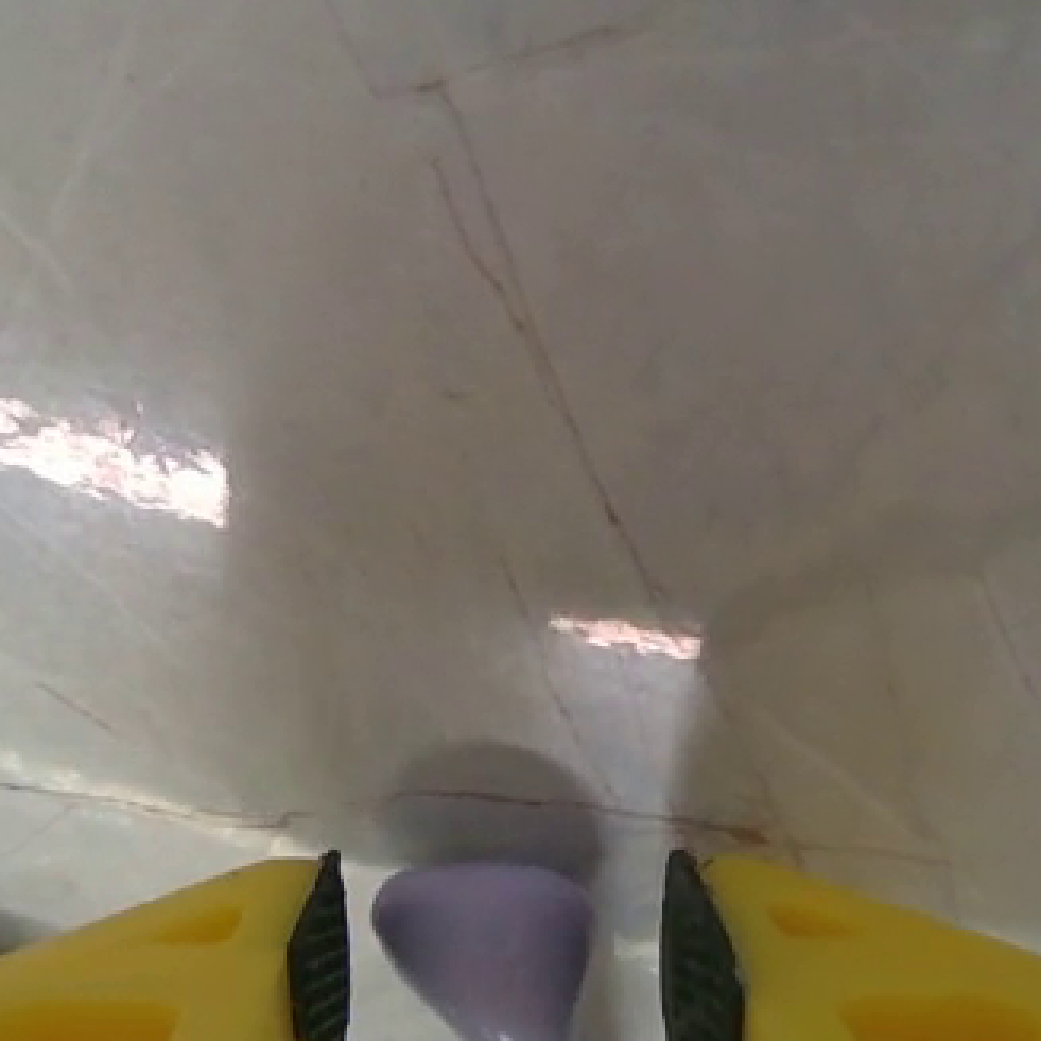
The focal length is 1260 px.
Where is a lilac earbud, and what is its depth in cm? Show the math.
Location: (485, 937)
Edge pixels: (466, 1038), (590, 929)
Size in pixels = √((590 - 466)² + (1038 - 929)²) = 165 px
True size ≈ 1.2 cm
Depth = focal length × true size / size in pixels = 1260 × 1.2 / 165 = 9.2 cm
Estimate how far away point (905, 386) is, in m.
0.07
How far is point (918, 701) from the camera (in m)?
0.09
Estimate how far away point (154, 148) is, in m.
0.08
